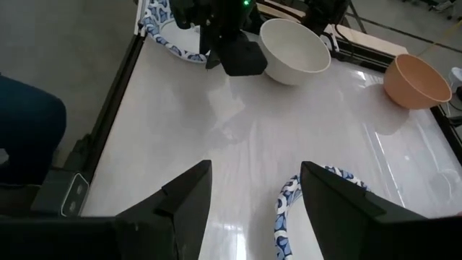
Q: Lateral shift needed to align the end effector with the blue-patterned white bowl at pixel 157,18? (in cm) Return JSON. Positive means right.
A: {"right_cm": -16.1}
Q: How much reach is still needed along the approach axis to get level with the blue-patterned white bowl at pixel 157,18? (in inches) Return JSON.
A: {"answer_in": 15.8}
